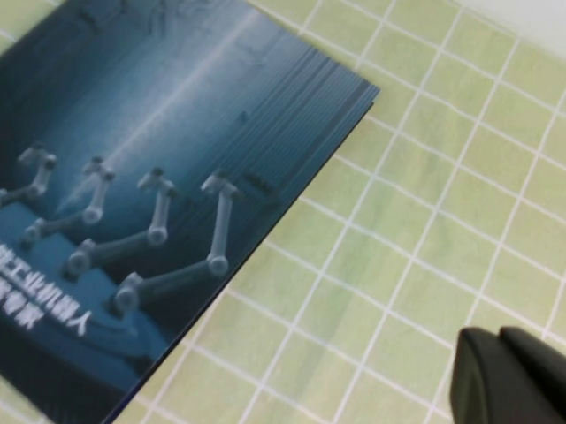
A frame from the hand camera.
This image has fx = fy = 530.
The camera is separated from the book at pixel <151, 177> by 0.342 m.
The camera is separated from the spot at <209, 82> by 0.370 m.
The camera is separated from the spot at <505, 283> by 0.358 m.
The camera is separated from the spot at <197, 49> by 0.376 m.
